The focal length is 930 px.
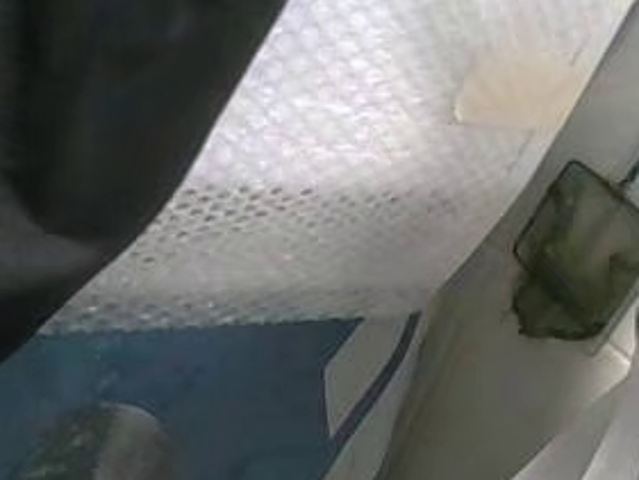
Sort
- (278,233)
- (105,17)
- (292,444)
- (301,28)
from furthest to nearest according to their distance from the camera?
(292,444) → (278,233) → (301,28) → (105,17)

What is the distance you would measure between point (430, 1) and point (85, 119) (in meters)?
0.175

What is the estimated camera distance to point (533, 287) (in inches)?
23.39

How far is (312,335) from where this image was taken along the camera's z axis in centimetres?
45.0

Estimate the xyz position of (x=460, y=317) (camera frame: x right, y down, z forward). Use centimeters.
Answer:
(9.8, 5.5, 64.3)

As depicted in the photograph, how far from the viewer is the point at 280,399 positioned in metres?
0.454

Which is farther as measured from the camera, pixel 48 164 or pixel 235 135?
pixel 235 135

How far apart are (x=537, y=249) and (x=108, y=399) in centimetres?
31.0

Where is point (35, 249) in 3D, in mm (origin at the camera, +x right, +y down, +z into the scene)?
(-73, 3, 235)

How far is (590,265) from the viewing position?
56.2cm

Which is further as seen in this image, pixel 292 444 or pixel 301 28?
pixel 292 444

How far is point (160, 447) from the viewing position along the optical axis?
9.0 cm

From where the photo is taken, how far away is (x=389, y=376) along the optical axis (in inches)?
19.19

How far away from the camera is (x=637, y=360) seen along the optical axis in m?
0.432

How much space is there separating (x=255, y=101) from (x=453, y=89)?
0.091 m

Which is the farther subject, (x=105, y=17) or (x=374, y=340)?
(x=374, y=340)

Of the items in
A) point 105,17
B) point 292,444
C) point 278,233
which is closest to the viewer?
point 105,17

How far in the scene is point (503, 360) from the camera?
24.25 inches

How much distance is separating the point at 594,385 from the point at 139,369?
29.8 cm

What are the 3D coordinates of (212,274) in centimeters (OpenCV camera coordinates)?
(-4.7, 1.5, 39.8)

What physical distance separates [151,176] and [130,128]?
0.016m

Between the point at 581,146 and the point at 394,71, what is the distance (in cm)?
24.2

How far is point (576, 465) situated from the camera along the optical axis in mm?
457
